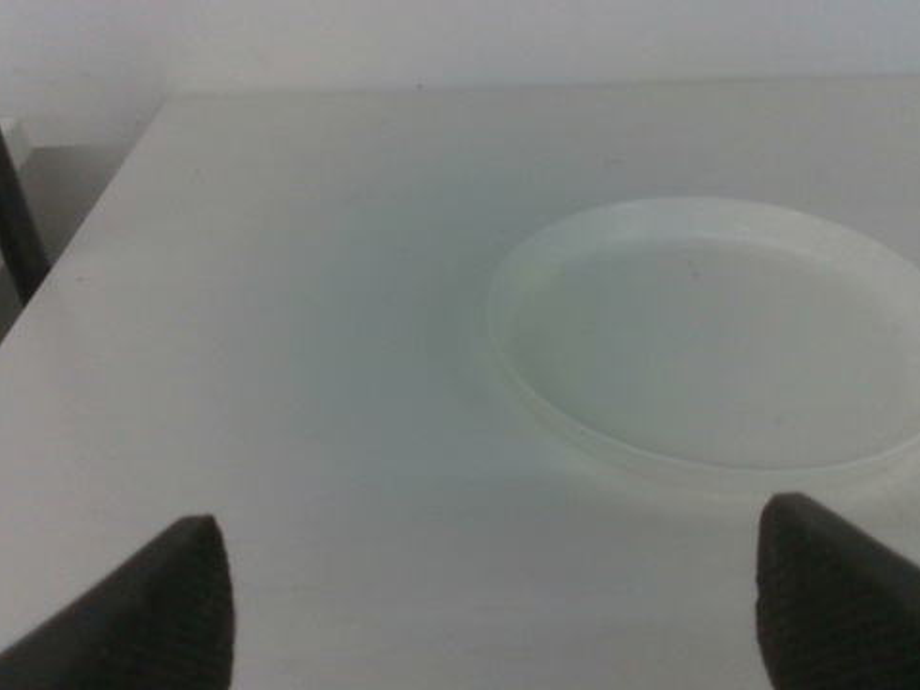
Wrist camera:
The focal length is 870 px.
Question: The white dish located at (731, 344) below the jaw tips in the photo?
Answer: no

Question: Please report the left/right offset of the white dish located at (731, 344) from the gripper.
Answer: right: 4.2 inches

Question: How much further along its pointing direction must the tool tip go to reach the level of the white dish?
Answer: 9.6 inches

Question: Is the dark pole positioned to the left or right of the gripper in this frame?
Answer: left

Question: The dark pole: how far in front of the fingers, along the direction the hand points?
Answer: 11.9 inches

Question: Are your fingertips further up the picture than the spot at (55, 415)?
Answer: no

